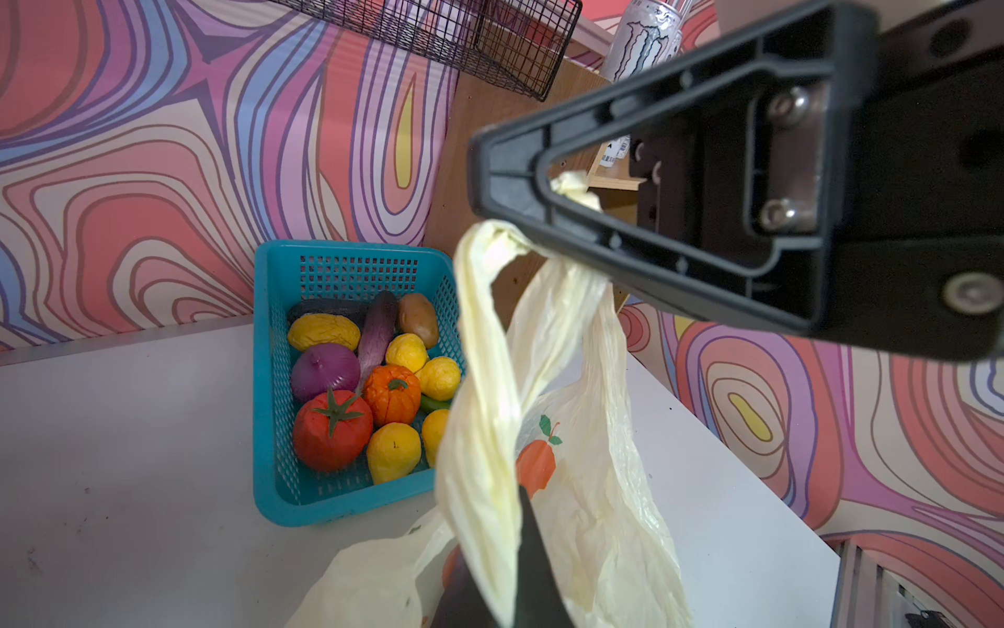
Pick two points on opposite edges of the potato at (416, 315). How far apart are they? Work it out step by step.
Physical size ~ 7.3 cm
Endpoints: (399, 303), (439, 332)
Size in pixels = sqrt((439 - 399)**2 + (332 - 303)**2) = 49 px
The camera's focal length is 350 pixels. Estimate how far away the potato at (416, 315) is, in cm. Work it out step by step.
Depth = focal length * physical size / size in pixels = 350 * 7.3 / 49 = 52.1 cm
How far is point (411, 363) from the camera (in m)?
0.473
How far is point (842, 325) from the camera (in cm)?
7.9
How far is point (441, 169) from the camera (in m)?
0.568
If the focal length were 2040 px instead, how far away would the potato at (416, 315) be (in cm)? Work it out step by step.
Depth = focal length * physical size / size in pixels = 2040 * 7.3 / 49 = 303.9 cm
